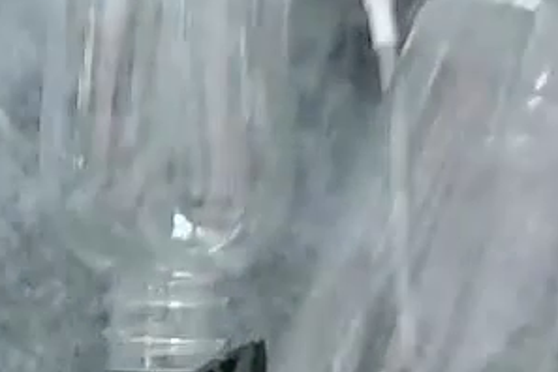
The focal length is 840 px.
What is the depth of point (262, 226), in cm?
18.2
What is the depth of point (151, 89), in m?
0.18
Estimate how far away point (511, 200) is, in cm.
18.2
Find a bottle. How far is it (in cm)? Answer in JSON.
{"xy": [168, 91], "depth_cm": 18.5}
